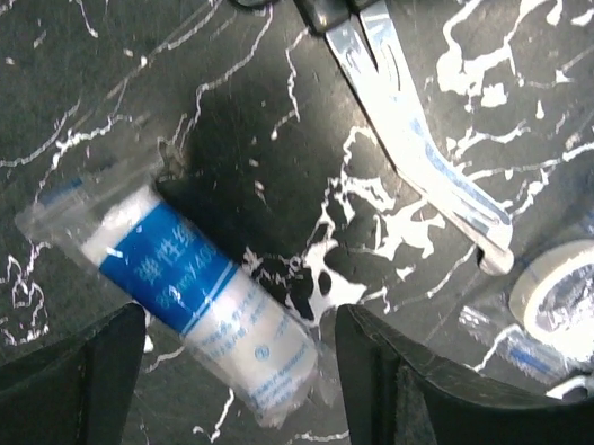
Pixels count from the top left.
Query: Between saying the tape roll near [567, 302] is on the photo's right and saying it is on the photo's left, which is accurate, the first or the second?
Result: The first.
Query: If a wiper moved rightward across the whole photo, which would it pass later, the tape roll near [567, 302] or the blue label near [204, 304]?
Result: The tape roll.
